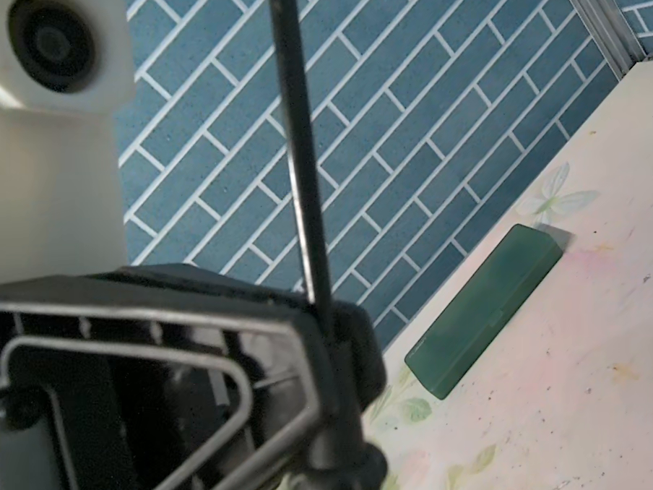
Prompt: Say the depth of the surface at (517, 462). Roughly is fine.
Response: About 0.37 meters.

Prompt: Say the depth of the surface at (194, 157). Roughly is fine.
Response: About 0.60 meters.

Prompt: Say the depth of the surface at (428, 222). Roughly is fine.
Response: About 0.66 meters.

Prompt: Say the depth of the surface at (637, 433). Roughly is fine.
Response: About 0.31 meters.

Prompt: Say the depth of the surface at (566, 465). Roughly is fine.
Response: About 0.34 meters.

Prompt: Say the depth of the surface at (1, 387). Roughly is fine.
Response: About 0.10 meters.

